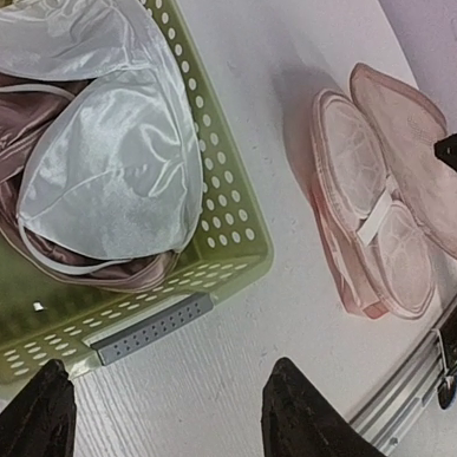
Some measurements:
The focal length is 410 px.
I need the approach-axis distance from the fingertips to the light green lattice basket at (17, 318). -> About 0.125 m
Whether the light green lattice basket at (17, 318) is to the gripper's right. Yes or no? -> No
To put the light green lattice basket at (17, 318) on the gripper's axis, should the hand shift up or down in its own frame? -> Down
